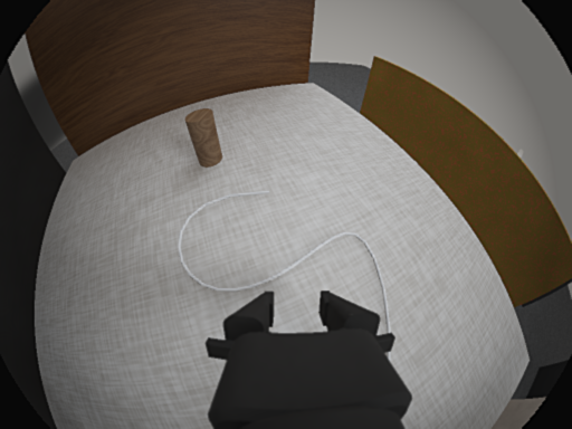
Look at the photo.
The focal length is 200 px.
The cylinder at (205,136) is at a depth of 9 in.
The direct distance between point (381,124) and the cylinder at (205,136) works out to 24 in.
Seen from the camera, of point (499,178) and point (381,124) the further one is point (381,124).
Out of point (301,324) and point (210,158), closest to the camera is point (301,324).
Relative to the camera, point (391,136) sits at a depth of 22 in.
